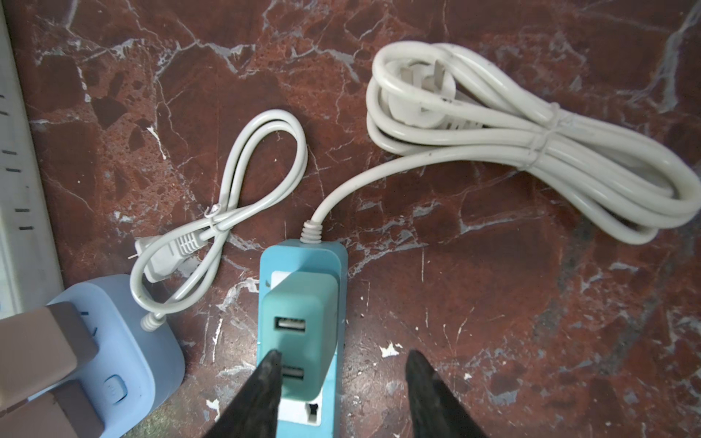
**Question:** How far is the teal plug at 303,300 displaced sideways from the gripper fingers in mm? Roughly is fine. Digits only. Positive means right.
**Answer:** -14

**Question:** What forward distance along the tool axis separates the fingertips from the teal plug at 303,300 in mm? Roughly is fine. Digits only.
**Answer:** 16

